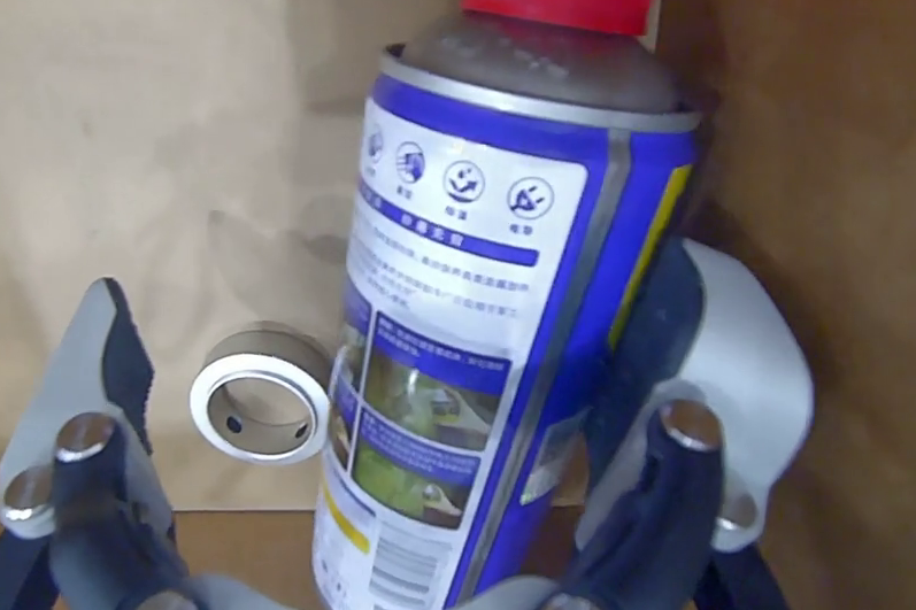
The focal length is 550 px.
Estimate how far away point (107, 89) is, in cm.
15.2
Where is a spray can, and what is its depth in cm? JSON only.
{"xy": [525, 151], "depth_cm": 8.3}
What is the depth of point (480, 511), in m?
0.113
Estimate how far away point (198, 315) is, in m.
0.185
